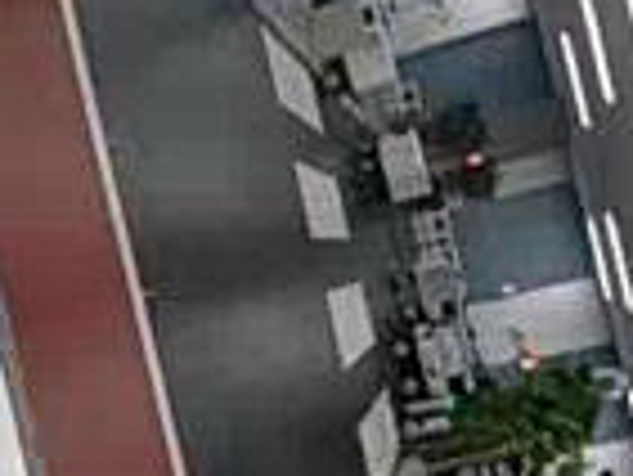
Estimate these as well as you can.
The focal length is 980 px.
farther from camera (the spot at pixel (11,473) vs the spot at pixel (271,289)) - The spot at pixel (271,289)
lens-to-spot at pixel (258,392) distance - 4.44 metres
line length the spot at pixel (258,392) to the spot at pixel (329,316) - 2.24 metres
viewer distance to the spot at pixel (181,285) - 3.77 metres
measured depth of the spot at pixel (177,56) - 4.62 metres
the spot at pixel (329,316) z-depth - 6.65 metres
